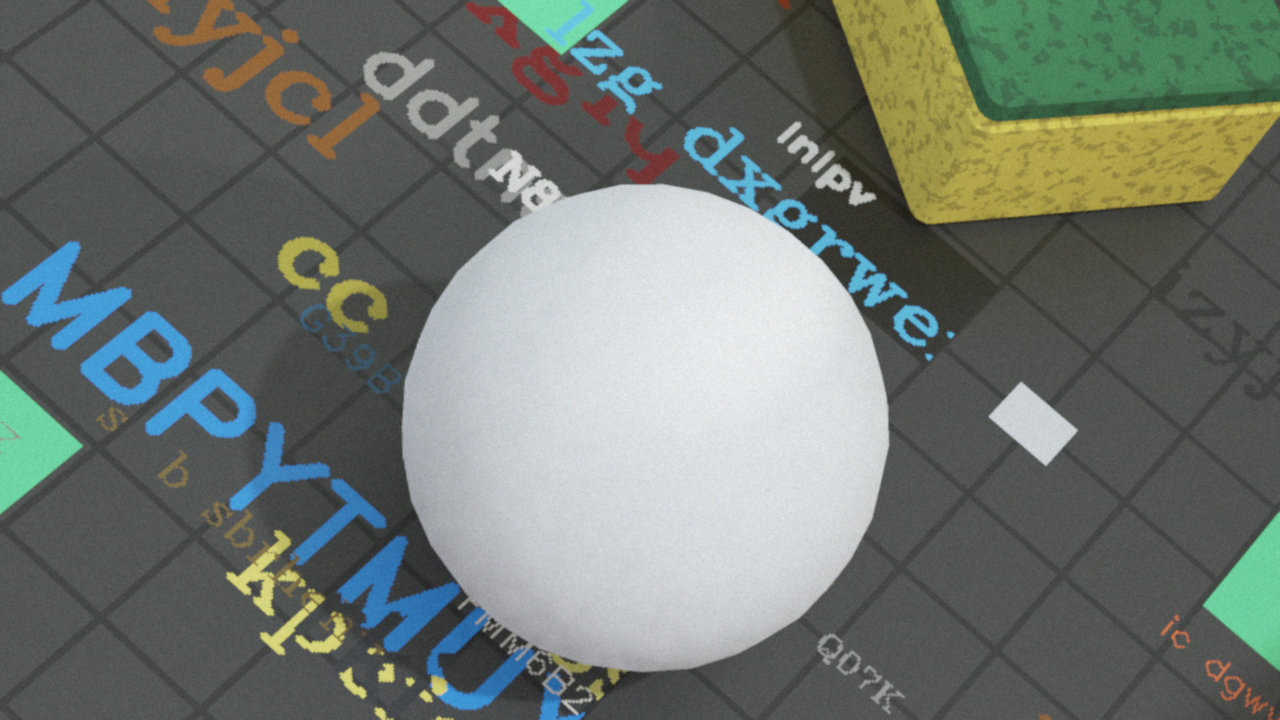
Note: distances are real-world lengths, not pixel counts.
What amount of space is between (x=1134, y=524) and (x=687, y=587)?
0.362 feet

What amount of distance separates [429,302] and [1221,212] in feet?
0.469

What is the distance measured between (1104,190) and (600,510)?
14.7 cm

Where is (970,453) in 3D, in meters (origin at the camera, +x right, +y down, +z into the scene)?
(0.052, 0.015, 0.470)

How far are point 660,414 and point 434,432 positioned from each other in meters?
0.033

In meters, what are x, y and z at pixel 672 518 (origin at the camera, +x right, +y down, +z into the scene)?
(0.004, 0.020, 0.382)

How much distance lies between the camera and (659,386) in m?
0.381

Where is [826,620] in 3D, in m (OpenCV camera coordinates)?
(0.028, 0.039, 0.446)

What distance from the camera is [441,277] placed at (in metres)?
0.458

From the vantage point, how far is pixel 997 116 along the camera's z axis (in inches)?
18.26

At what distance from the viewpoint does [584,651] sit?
40.1 cm

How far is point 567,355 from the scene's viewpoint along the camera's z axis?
0.384m

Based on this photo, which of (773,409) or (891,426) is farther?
(891,426)

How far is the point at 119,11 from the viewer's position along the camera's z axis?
46.6 cm

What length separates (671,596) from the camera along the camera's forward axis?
388mm

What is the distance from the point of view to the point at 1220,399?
0.490 metres

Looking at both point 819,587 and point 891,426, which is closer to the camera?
point 819,587

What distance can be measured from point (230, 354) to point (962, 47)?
123 mm

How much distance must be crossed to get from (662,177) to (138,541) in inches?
4.31

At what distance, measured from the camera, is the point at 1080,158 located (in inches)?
19.02
